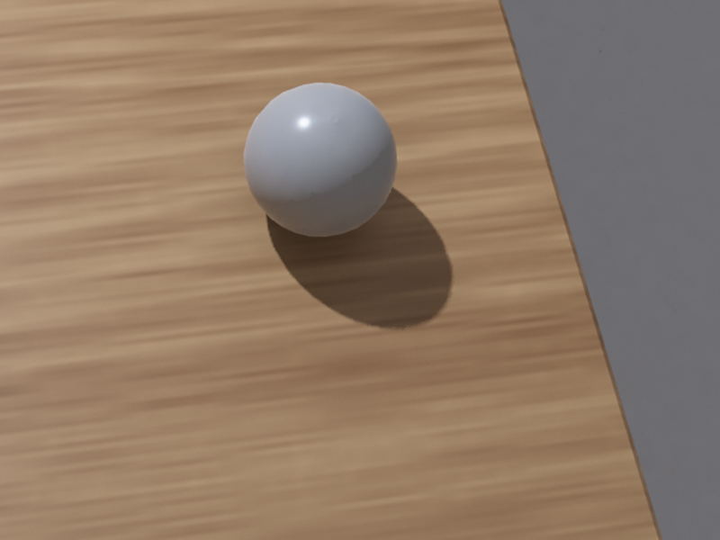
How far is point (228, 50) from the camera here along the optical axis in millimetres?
886

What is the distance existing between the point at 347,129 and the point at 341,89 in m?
0.016

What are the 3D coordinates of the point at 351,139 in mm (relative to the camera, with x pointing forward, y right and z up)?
(829, -2, 36)

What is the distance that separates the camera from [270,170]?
2.727 feet

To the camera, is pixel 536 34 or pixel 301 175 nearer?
pixel 301 175

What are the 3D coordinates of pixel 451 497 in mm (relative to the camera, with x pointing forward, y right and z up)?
(828, 25, -62)

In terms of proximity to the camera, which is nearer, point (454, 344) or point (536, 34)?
point (454, 344)

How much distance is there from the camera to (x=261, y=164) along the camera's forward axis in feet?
2.734

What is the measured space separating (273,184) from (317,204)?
1.3 centimetres

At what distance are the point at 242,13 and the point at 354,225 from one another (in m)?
0.088

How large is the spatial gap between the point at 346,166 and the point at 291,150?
16mm

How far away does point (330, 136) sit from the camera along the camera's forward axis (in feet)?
2.713

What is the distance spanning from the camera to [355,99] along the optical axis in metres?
0.837

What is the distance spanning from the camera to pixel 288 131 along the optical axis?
0.829 meters

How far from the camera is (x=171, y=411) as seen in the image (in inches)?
32.46

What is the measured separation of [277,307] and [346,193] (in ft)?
0.133

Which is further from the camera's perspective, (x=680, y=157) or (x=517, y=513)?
(x=680, y=157)

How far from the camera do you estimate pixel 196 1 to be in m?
0.892

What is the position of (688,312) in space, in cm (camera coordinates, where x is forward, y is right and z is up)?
(165.2, 17.9, -2.3)

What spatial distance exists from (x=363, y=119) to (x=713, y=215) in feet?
2.872

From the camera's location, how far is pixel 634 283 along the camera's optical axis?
1655mm
